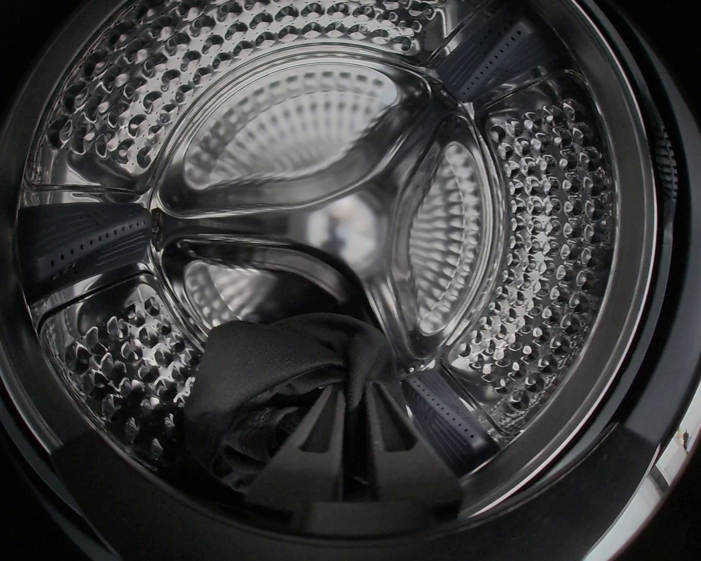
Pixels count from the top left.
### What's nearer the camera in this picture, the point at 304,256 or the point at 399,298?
the point at 304,256

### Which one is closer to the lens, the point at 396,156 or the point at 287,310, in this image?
the point at 396,156

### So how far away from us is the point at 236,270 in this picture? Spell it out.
twenty centimetres

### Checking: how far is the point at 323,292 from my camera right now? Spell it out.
twenty-two centimetres

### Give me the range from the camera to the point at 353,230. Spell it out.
twenty centimetres

